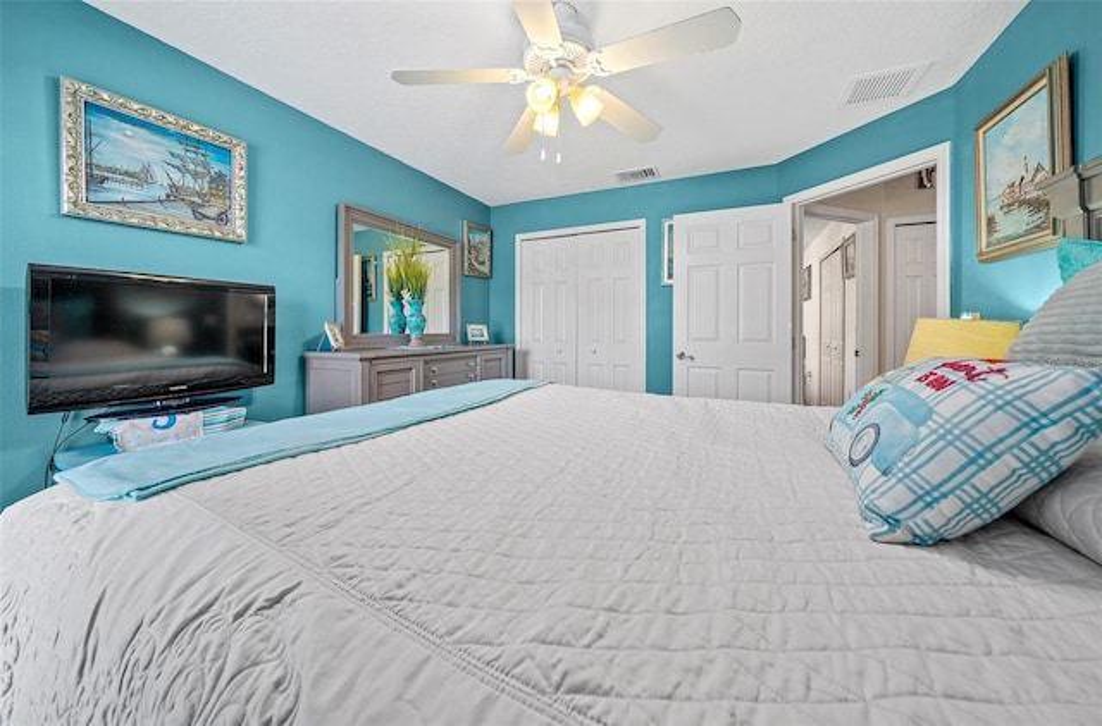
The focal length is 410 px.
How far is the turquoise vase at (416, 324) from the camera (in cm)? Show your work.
Endpoints: (414, 298), (417, 345)
Real span ≈ 39.0 cm
Span in the image = √((417 - 414)² + (345 - 298)²) = 47 px
Depth = focal length · real span / span in the image = 410 · 39.0 / 47 = 340.2 cm
